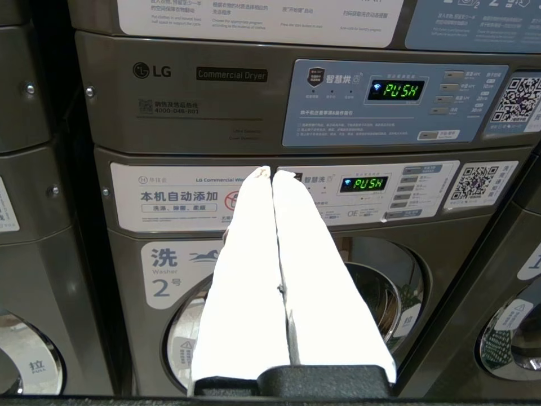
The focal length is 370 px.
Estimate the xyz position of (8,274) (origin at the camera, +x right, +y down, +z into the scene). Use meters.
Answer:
(-0.379, 0.103, 0.495)

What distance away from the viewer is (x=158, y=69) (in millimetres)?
373

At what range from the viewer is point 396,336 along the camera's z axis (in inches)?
33.21

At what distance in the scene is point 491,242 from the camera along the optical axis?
0.759 metres

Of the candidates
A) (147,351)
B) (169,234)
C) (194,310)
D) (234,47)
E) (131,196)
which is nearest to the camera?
(234,47)

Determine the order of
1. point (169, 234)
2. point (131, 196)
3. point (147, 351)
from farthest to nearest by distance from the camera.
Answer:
point (147, 351) > point (169, 234) > point (131, 196)

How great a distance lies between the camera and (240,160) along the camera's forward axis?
0.460m

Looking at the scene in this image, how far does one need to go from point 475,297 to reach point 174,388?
2.211 feet

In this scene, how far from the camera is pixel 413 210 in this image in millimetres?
596

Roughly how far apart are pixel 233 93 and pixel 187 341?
48.5cm

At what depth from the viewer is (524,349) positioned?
0.982 metres

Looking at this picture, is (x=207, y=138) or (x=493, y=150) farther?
(x=493, y=150)

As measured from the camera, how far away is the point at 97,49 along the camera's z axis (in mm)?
355

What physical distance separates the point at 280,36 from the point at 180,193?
8.70 inches

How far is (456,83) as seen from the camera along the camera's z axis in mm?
471

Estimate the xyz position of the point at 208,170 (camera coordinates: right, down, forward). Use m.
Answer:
(-0.079, -0.042, 0.458)

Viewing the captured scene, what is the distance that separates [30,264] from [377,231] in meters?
0.527

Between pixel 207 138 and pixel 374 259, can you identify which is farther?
pixel 374 259

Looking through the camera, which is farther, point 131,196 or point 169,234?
point 169,234

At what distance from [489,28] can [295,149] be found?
25.5 centimetres

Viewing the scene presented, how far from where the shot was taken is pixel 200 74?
0.385 m

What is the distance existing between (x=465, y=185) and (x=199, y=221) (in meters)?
0.417

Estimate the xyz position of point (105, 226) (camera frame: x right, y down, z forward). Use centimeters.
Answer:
(-26.9, 3.9, 57.4)
